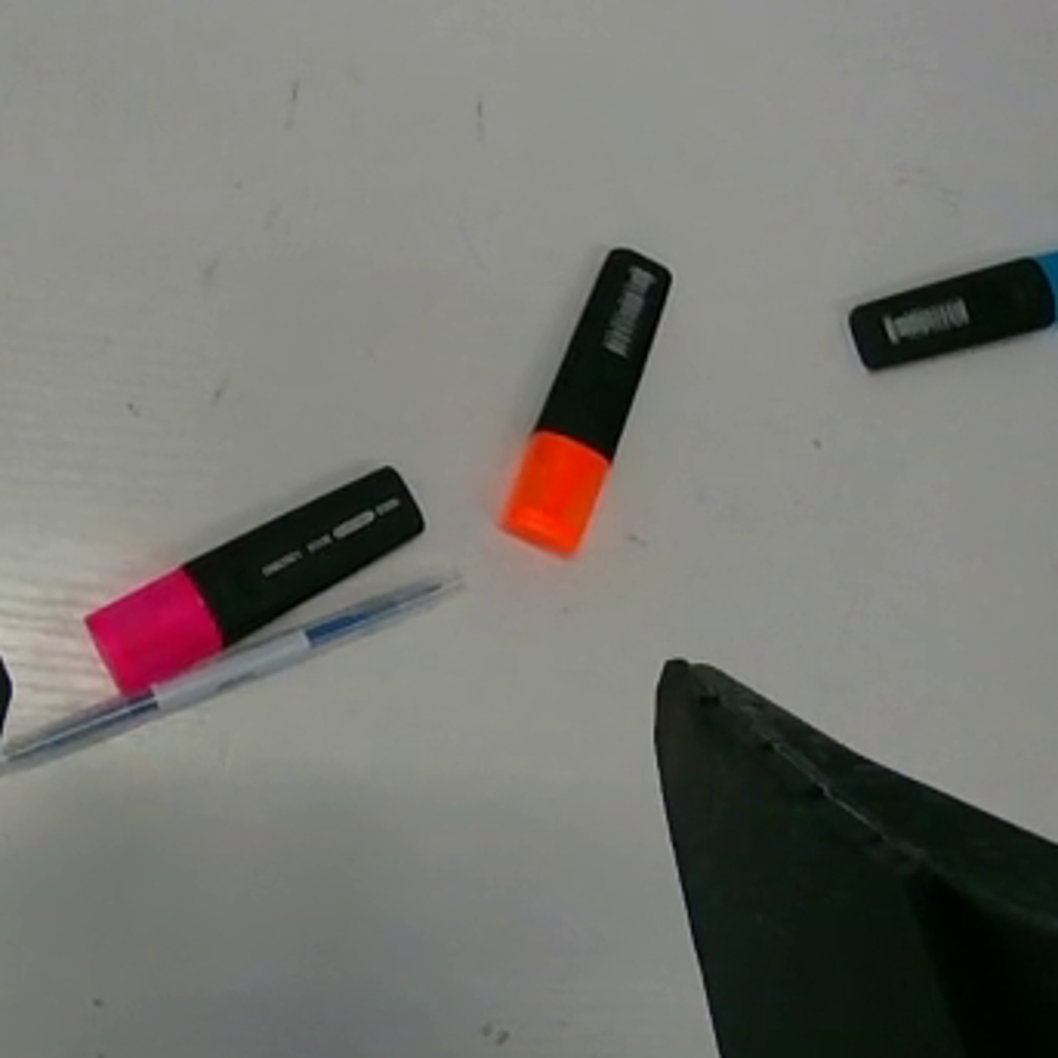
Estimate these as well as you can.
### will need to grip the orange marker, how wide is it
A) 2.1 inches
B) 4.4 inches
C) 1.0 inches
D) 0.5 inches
C

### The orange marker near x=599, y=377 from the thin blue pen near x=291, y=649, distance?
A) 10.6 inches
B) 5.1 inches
B

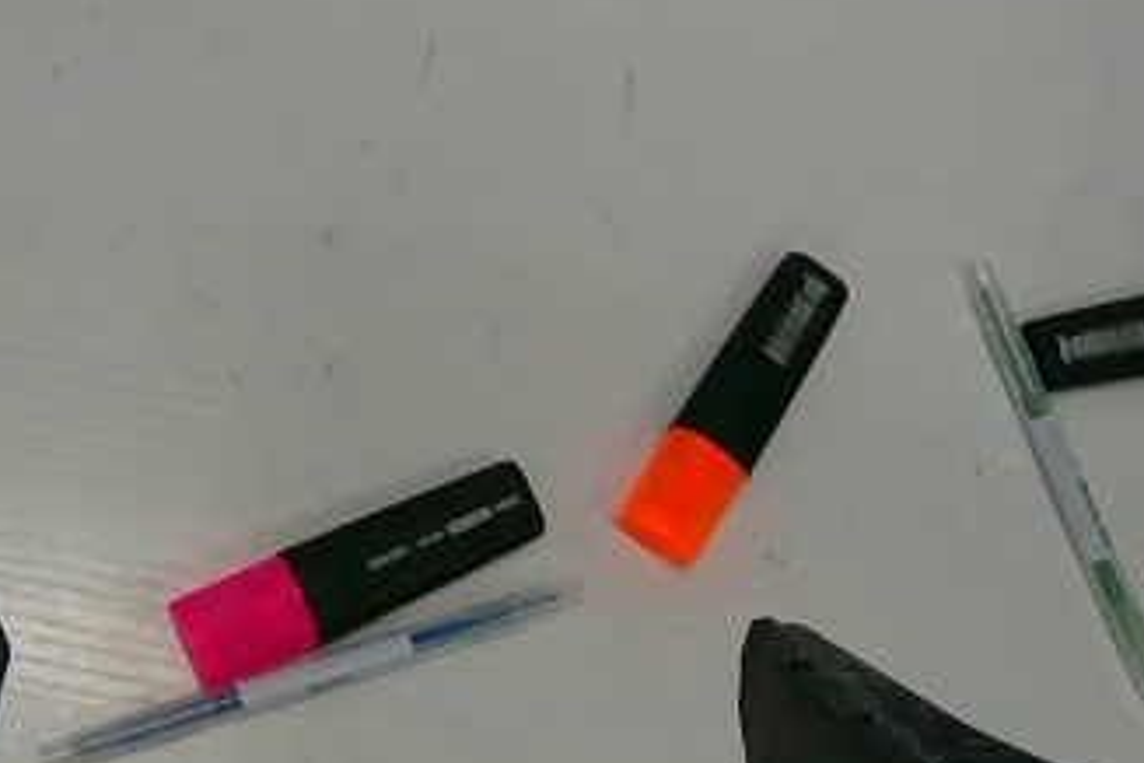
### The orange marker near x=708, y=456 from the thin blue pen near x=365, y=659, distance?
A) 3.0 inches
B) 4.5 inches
B

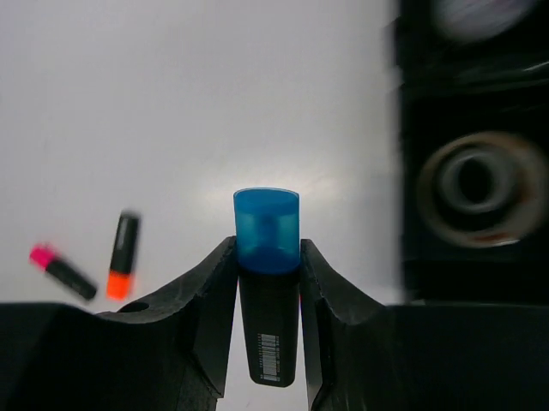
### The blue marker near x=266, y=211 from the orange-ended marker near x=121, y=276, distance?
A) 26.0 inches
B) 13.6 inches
B

